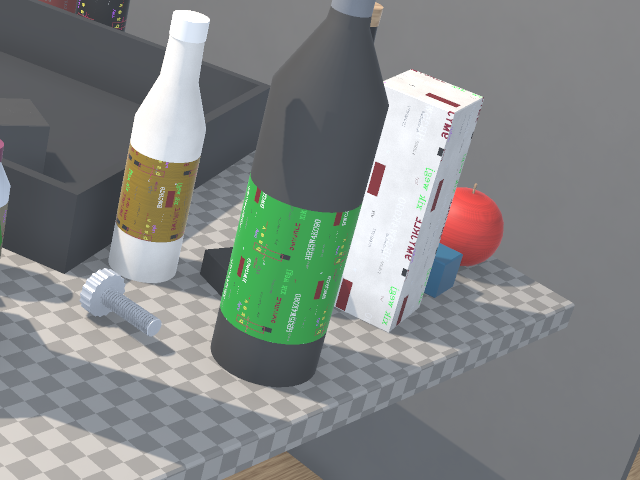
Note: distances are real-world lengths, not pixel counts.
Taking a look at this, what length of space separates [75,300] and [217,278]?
12.9cm

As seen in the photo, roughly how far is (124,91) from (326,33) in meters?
0.59

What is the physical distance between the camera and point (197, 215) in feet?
4.03

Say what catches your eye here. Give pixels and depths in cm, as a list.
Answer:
- box [407,197]: 106.1 cm

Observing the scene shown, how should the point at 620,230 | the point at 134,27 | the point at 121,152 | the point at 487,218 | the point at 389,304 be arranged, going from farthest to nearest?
the point at 134,27, the point at 620,230, the point at 121,152, the point at 487,218, the point at 389,304

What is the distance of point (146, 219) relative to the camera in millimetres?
1061

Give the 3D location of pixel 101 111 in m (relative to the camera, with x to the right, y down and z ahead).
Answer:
(-0.241, -0.142, 1.397)

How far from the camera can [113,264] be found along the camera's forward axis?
109.3cm

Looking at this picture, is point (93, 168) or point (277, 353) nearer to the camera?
point (277, 353)

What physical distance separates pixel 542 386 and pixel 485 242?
49.2 cm

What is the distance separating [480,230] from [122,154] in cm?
37.8

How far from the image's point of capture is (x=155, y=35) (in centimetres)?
204.0

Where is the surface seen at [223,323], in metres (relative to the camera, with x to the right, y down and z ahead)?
(-0.076, 0.065, 0.990)

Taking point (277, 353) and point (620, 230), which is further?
point (620, 230)

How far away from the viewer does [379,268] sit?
1094mm

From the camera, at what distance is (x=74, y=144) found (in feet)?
4.27

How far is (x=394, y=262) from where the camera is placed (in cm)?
108.5

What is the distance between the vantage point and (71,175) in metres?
1.24
